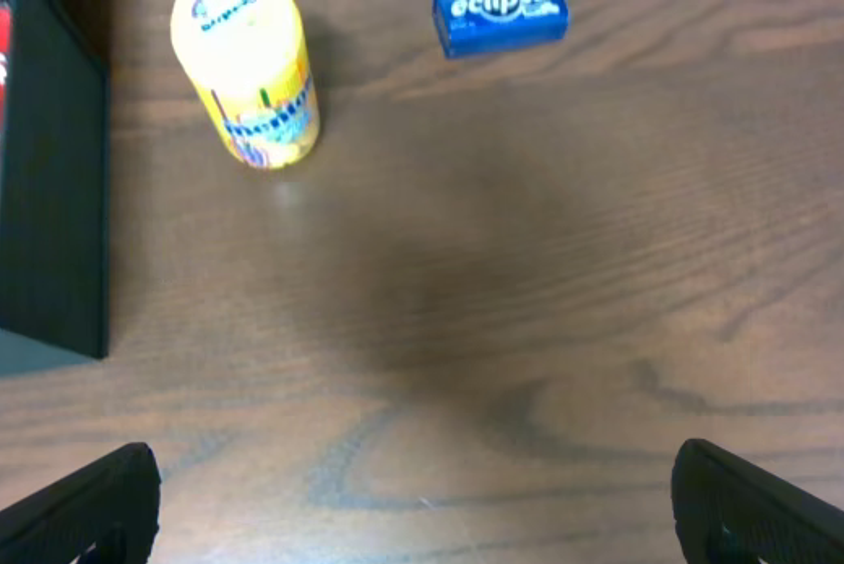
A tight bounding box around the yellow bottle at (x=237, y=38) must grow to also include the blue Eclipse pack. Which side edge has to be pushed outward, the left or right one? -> Right.
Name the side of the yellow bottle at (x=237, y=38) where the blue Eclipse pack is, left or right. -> Right.
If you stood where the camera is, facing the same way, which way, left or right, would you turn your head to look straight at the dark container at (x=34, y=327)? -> Left.
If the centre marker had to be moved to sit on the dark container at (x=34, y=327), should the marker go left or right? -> Left.
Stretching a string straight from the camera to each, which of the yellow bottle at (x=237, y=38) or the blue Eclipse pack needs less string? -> The yellow bottle.
